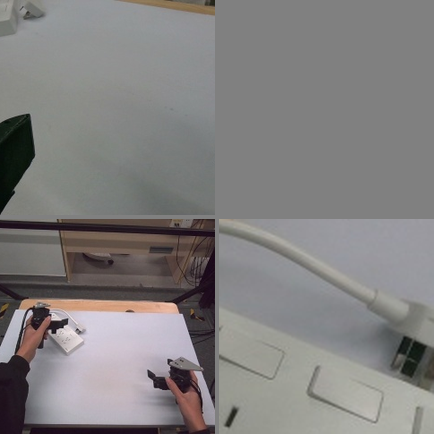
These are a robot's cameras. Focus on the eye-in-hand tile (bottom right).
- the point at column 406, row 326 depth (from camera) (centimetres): 18.4
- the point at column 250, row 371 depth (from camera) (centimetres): 16.0
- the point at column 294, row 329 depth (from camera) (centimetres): 20.4
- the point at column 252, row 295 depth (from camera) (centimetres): 20.9
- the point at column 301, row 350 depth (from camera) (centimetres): 17.0
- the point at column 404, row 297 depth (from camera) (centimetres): 22.9
